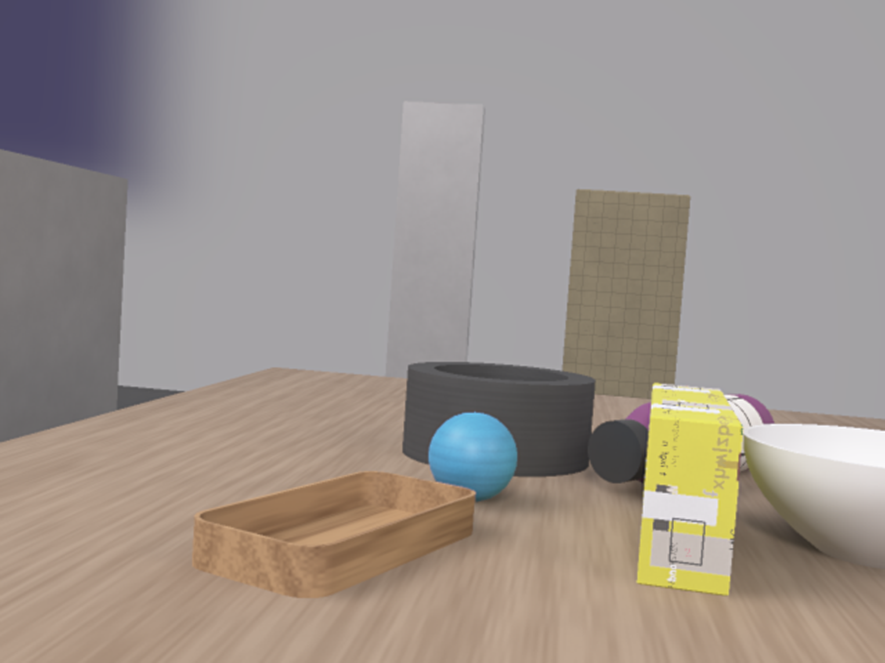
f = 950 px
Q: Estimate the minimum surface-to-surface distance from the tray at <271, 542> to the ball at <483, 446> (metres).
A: 0.022 metres.
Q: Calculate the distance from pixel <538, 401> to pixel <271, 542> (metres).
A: 0.222 metres.
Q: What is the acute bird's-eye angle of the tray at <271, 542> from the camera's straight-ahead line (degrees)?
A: 30 deg.
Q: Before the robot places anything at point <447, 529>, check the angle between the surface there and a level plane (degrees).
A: 90 deg.
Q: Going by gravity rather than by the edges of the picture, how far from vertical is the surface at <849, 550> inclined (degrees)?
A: 52 deg.
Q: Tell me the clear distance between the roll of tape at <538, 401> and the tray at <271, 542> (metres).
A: 0.095 metres.
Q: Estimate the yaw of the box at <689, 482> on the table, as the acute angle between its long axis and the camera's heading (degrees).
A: 13 deg.
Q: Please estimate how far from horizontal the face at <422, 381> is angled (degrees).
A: 90 deg.
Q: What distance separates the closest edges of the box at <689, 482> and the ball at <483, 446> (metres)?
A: 0.056 metres.
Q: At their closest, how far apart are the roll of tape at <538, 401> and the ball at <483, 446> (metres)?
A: 0.040 metres.
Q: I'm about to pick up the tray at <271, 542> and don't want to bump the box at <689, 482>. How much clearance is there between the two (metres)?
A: 0.064 metres.
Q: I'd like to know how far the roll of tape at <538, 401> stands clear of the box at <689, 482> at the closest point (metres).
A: 0.069 metres.
